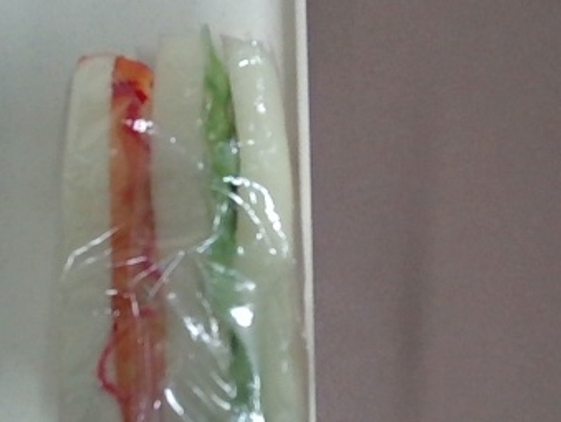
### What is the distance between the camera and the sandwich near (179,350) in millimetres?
Roughly 120 millimeters

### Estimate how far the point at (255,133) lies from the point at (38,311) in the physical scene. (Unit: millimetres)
Roughly 87 millimeters

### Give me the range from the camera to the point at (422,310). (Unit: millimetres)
Roughly 211 millimeters

